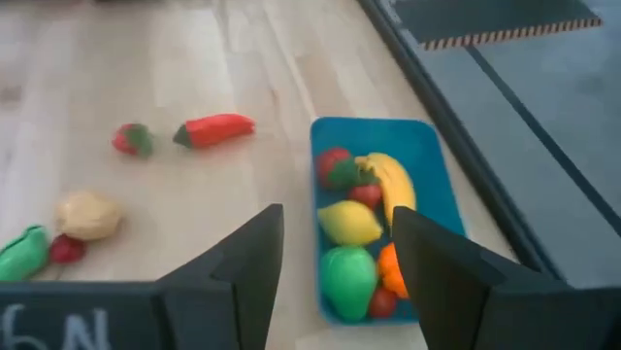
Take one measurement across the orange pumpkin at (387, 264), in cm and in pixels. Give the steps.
Actual span ≈ 4.0 cm
Edge pixels: (383, 248), (396, 295)
Span in the image = √((396 − 383)² + (295 − 248)²) = 49 px
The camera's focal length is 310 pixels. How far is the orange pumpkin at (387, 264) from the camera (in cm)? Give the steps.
Depth = focal length × actual span ÷ span in the image = 310 × 4.0 ÷ 49 = 25.3 cm
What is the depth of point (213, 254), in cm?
7.0
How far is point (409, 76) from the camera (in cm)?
44.0
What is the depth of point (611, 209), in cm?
143.5
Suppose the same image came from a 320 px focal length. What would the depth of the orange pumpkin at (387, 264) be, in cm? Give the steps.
Depth = focal length × actual span ÷ span in the image = 320 × 4.0 ÷ 49 = 26.1 cm
